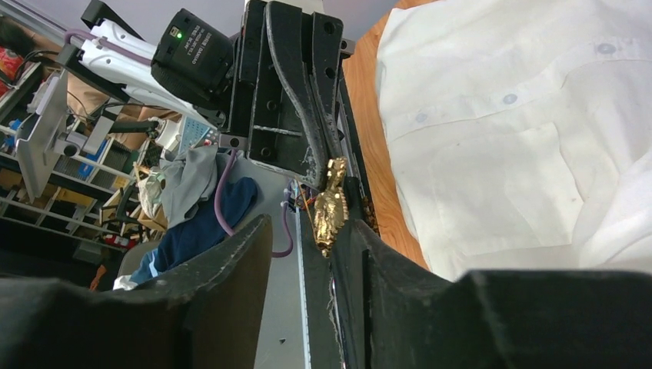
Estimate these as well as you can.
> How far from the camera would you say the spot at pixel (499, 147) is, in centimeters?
The camera is 30.3 cm from the spot at pixel (499, 147).
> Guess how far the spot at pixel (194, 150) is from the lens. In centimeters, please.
85.2 cm, roughly.
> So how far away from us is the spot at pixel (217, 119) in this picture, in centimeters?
I'd estimate 34.4 cm.
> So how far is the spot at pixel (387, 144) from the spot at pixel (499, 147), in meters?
It comes to 0.113 m.
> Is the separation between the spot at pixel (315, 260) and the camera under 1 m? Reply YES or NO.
YES
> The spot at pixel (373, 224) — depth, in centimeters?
44.6 cm.
